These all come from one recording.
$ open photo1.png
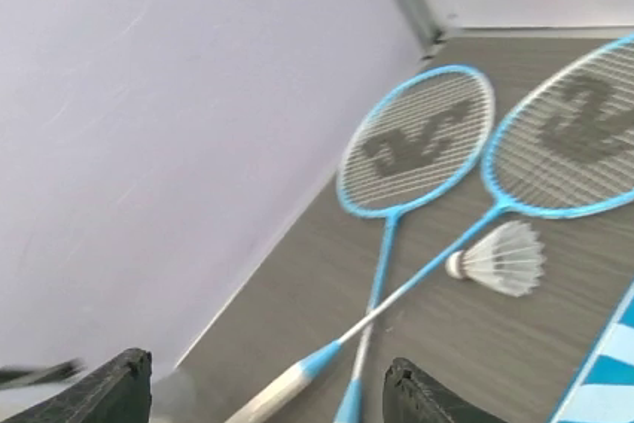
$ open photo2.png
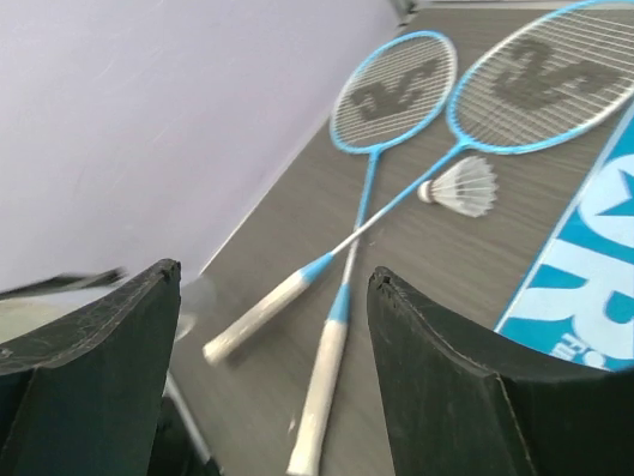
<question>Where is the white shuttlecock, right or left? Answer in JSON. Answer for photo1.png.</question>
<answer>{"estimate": "right"}</answer>
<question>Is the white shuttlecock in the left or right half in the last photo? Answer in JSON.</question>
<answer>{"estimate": "right"}</answer>
